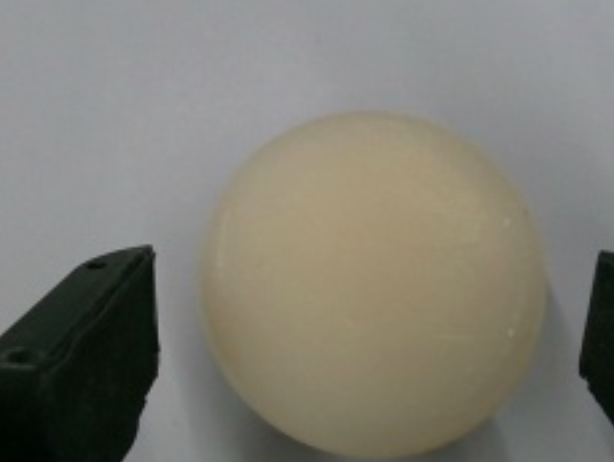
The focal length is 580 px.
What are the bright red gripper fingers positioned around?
The gripper fingers are actually black or very dark, and they are on either side of a round cream object.
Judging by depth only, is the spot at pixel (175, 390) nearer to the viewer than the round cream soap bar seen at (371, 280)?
Nope.
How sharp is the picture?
Slightly soft and low resolution
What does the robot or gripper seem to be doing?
It seems to be lining up its open jaws to grasp a round object, or having just let it go.
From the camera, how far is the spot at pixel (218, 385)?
13.5 cm.
